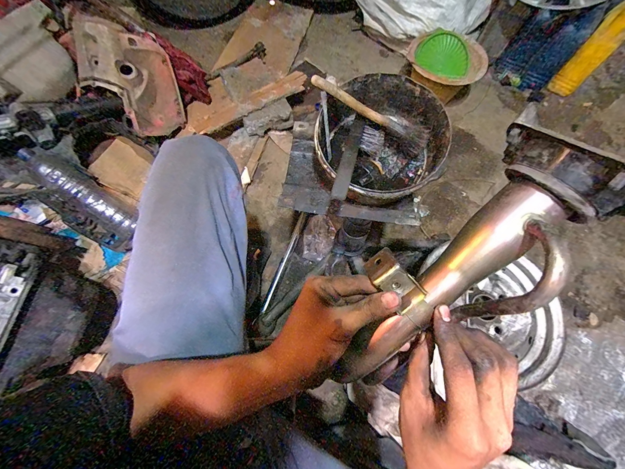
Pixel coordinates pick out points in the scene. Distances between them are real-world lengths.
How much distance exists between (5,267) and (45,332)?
0.479ft

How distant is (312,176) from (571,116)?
1.21m

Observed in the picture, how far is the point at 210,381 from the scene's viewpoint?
27.1 cm

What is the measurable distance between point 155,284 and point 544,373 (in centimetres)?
81.6

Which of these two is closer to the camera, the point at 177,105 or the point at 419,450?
the point at 419,450

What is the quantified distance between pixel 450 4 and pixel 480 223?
3.536ft

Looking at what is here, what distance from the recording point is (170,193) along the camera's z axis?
35.6 cm

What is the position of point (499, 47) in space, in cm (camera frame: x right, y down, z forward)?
(69.9, -70.1, 102.5)

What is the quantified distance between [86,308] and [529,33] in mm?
1600

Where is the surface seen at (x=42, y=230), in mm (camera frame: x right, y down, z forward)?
(-644, -9, 653)

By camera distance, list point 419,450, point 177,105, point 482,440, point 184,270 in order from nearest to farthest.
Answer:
1. point 482,440
2. point 419,450
3. point 184,270
4. point 177,105

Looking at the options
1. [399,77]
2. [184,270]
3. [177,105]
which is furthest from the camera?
[177,105]

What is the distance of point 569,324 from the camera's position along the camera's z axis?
30.06 inches

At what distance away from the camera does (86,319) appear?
2.065ft

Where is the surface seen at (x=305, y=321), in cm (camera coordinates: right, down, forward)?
(-0.7, 8.0, 25.4)

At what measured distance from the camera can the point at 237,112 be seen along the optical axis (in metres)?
0.86

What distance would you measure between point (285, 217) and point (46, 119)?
68.8 centimetres

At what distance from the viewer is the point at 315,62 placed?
43.48 inches

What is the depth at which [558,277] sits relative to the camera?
0.18m

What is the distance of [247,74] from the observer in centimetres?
97.0

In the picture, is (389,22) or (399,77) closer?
(399,77)

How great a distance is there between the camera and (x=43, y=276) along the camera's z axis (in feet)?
1.87

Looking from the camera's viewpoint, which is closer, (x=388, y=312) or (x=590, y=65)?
(x=388, y=312)
